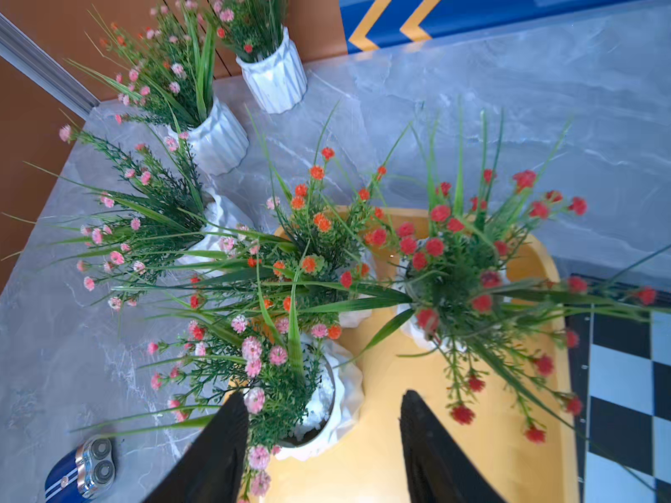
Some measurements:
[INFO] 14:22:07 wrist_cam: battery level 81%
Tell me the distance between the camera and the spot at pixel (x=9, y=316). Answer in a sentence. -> The camera is 0.444 metres from the spot at pixel (x=9, y=316).
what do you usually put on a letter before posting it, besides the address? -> A postage stamp
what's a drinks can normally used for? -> It holds a drink and keeps it sealed until someone opens it.
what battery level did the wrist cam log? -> It logged a battery level of 81%.
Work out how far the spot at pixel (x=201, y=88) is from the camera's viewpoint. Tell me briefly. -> Roughly 0.336 metres.
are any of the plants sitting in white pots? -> Yes, the plants are in white pots.
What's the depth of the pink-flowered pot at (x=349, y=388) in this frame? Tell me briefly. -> 0.237 metres, roughly.
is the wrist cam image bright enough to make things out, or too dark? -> Bright enough
